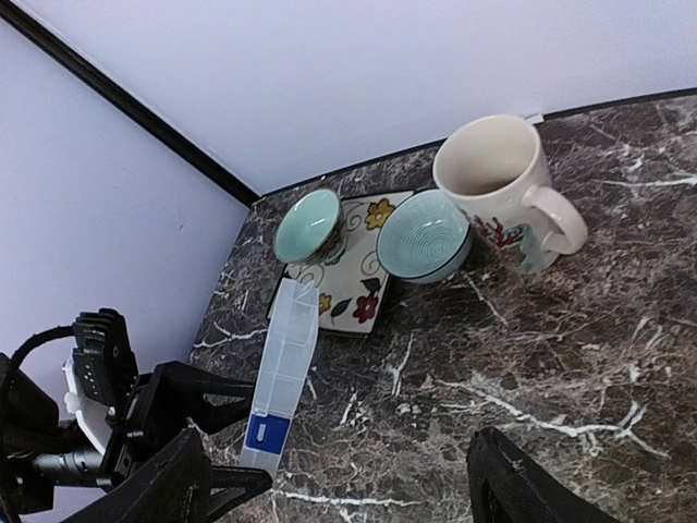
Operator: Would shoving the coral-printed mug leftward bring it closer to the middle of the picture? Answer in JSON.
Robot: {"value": "yes"}
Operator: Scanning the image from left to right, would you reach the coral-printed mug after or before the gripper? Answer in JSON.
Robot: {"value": "after"}
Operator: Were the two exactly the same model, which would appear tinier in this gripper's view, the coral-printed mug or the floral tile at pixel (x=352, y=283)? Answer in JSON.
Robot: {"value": "the floral tile"}
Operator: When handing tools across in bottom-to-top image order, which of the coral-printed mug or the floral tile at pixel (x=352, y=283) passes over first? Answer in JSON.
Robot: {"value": "the floral tile"}
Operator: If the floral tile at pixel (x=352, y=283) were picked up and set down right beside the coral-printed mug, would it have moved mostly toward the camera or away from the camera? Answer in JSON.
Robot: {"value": "toward the camera"}
